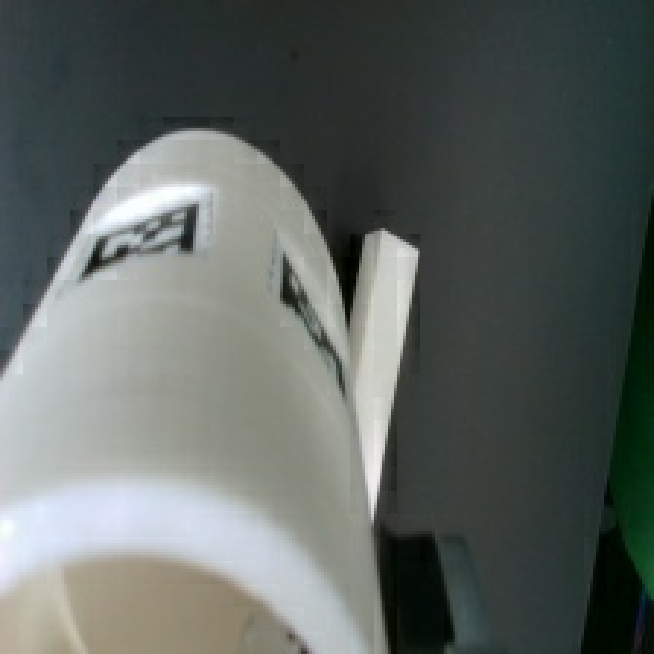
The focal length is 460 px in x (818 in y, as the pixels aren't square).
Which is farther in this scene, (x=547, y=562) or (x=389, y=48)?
(x=547, y=562)

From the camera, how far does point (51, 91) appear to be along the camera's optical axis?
21.8 centimetres

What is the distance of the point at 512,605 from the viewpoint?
11.10 inches

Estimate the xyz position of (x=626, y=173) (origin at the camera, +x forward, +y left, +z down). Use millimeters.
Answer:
(292, -186, -53)

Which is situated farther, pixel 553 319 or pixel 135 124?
pixel 553 319

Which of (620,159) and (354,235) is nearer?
(354,235)

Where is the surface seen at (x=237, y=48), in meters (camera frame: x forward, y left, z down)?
(0.237, 0.048, -0.079)

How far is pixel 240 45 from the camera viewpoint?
0.237 metres

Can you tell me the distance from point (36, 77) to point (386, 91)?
17.3 centimetres

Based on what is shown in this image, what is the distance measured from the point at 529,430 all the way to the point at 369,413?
0.386 feet

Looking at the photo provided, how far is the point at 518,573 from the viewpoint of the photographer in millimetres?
282

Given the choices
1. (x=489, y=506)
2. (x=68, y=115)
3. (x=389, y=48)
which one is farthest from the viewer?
(x=489, y=506)

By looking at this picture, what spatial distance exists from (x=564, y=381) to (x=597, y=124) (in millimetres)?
92

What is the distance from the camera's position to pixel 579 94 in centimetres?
28.3

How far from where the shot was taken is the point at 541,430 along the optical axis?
0.929 ft

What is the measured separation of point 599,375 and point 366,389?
0.167 metres

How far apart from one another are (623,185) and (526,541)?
140mm

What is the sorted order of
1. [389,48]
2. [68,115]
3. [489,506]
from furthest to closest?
[489,506] > [389,48] > [68,115]

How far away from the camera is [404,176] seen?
0.849 feet

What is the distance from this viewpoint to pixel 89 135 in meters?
0.223

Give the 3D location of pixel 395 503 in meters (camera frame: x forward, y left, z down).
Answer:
(0.263, -0.036, 0.058)

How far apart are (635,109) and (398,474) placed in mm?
201

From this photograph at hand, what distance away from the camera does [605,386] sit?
29.3cm
